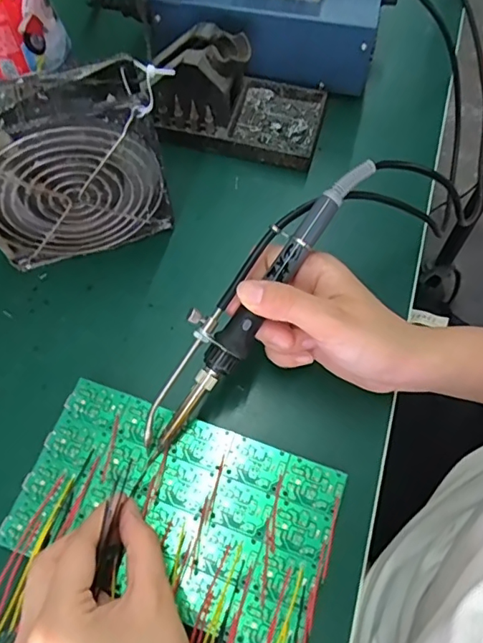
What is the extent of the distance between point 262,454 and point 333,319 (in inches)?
3.66

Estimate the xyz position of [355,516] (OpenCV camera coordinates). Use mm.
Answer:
(71, 122, 321)

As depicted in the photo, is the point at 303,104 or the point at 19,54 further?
the point at 303,104

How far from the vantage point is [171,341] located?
1.163ft

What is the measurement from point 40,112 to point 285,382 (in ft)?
0.704

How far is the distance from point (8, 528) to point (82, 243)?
189 mm

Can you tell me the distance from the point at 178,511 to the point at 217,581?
0.042m

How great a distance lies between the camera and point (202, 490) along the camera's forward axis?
0.977ft

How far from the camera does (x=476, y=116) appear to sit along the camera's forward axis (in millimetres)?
1455

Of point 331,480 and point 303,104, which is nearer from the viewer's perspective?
point 331,480

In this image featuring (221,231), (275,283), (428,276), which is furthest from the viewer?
(428,276)

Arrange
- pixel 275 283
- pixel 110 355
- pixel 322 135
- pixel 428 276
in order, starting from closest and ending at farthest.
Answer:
pixel 275 283 → pixel 110 355 → pixel 322 135 → pixel 428 276

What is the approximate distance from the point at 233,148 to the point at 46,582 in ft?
1.061

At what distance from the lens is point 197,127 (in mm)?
408

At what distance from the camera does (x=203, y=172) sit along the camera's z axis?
41.0 cm

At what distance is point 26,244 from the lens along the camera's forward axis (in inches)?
13.73

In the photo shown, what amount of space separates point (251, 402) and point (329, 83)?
0.913 feet

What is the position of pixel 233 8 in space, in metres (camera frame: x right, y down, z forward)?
(-0.006, -0.239, 0.392)

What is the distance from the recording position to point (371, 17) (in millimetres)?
390

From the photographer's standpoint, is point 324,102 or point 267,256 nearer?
point 267,256

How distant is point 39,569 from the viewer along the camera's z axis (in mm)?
251

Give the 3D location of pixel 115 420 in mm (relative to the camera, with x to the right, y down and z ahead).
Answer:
(-77, 61, 314)

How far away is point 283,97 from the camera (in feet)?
1.439
